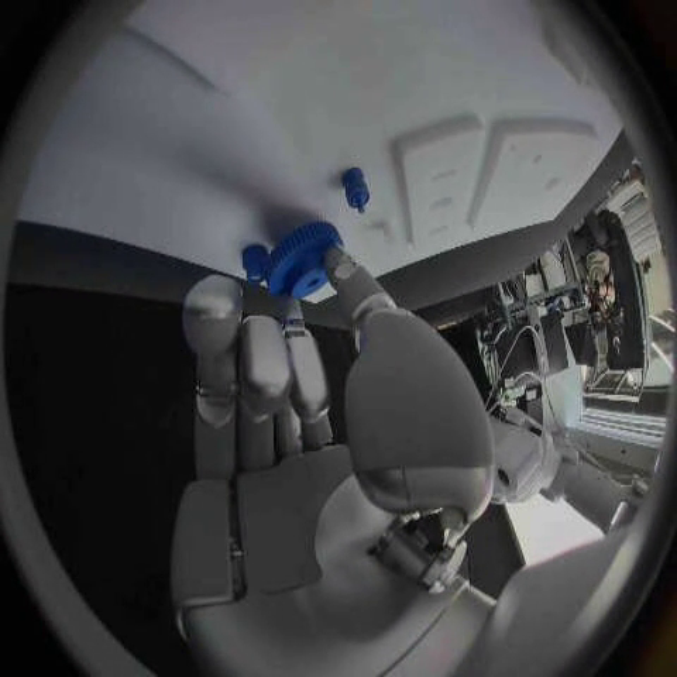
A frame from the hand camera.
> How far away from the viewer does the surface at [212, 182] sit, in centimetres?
It's about 7.6 centimetres away.
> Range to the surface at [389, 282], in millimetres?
The camera is 301 millimetres from the surface at [389, 282].
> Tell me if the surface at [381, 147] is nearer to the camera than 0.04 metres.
no
